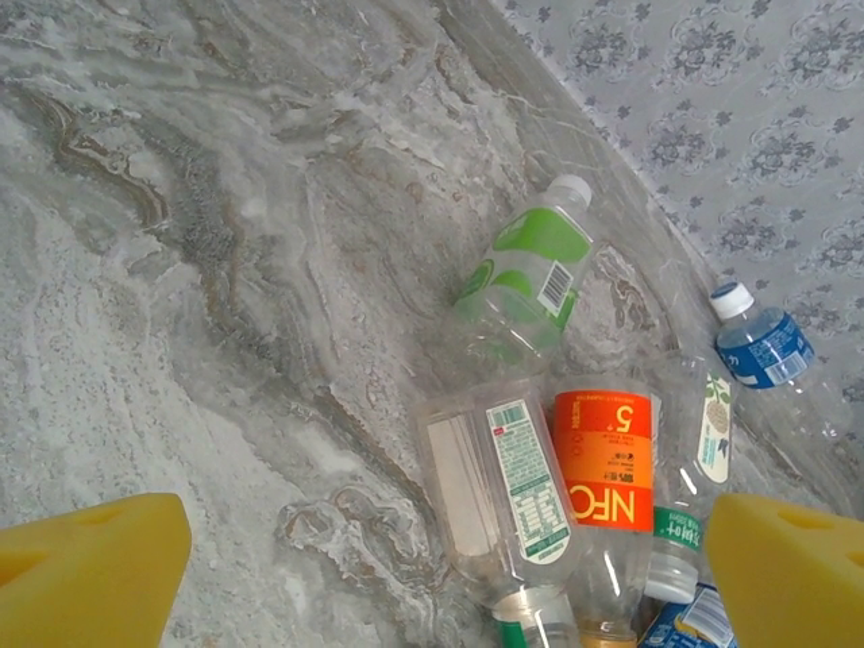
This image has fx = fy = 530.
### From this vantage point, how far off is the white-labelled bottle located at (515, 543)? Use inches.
Estimated at 9.6 inches.

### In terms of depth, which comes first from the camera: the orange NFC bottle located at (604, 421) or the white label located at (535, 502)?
The closer one is the white label.

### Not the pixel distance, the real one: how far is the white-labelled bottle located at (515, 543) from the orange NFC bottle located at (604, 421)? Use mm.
Looks like 94 millimetres.

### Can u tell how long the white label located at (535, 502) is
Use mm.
Roughly 76 millimetres.

